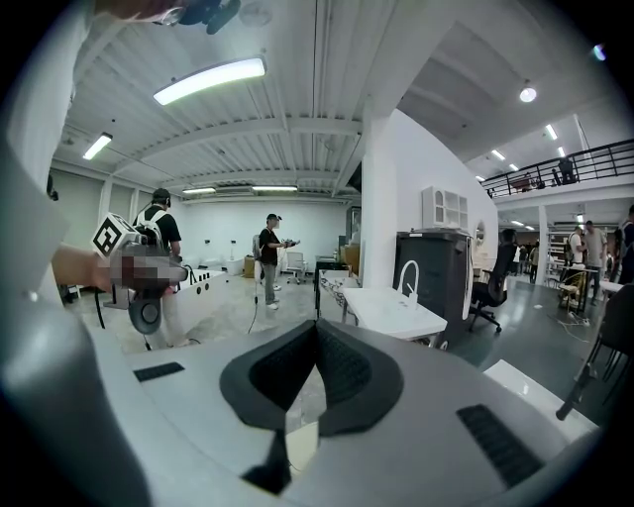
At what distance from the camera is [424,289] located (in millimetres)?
1054

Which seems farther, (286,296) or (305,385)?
(286,296)

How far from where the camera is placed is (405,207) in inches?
91.91

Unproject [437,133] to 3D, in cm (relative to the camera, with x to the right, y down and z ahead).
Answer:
(407.3, -399.5, 357.0)

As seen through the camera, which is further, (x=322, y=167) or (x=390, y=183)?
(x=322, y=167)

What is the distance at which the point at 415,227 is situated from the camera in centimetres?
236.5

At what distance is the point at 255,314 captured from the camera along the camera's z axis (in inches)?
86.90

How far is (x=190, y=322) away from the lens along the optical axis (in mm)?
1496

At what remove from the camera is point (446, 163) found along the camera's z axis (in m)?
2.311

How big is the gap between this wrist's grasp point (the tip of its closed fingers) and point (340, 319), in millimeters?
1797

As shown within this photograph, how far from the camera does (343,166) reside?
275.8 centimetres

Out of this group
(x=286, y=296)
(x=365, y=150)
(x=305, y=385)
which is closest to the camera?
(x=305, y=385)

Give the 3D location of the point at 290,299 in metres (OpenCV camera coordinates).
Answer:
(-0.578, 1.036, 2.968)

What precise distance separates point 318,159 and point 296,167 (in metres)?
0.632

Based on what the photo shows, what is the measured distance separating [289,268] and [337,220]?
2143 millimetres

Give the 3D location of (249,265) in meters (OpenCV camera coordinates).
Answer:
(-2.118, 0.509, 4.309)

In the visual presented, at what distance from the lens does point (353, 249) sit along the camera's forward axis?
2487 millimetres

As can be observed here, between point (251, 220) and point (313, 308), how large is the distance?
3.621 metres

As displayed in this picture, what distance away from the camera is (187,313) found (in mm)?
1472

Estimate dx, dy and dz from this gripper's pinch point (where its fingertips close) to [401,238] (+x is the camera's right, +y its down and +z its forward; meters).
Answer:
(0.788, -0.157, 1.207)

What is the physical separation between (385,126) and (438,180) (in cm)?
187.8

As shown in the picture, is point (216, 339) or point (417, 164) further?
point (417, 164)

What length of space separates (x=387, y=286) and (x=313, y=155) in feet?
9.129

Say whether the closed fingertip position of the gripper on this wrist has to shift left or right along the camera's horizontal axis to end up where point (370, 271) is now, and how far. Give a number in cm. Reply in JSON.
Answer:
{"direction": "right", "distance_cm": 50.4}

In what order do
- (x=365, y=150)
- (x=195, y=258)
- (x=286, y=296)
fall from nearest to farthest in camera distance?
(x=365, y=150) → (x=286, y=296) → (x=195, y=258)

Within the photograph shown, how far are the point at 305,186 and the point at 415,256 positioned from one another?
147.77 inches

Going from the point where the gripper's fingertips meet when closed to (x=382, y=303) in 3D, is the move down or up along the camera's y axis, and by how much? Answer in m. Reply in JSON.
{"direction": "down", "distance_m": 0.337}
